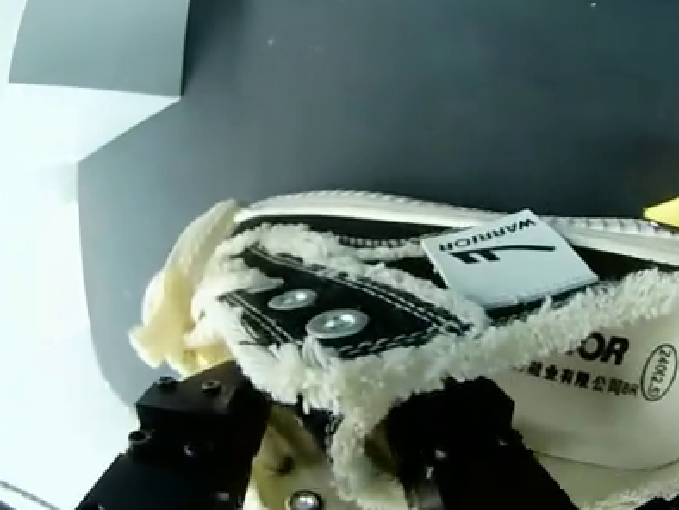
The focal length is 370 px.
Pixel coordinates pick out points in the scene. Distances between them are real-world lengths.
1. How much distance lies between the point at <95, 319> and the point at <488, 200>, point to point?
588 millimetres
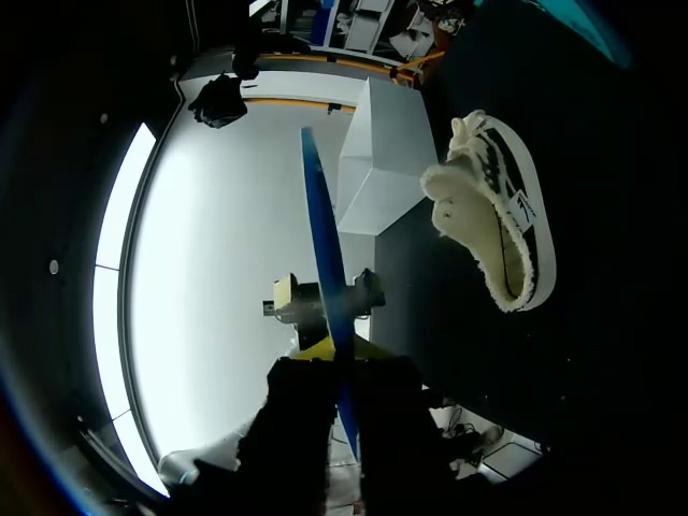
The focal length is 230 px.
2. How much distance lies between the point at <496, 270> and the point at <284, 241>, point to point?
1444 millimetres
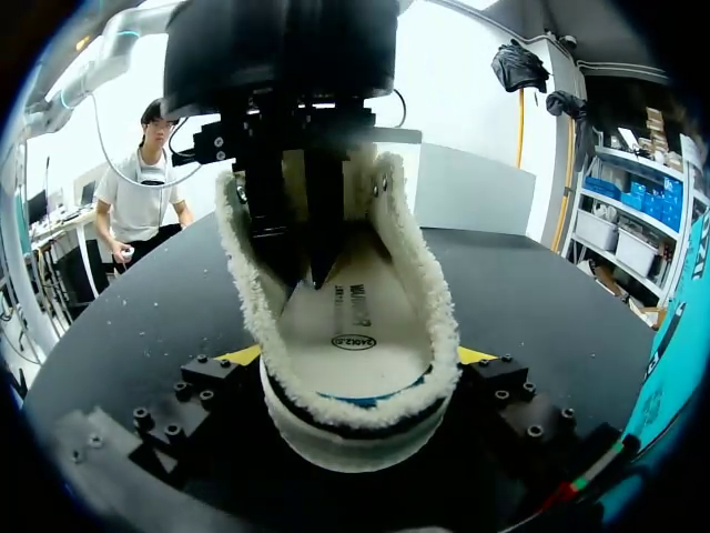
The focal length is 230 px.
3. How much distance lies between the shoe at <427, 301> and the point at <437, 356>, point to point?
25 millimetres
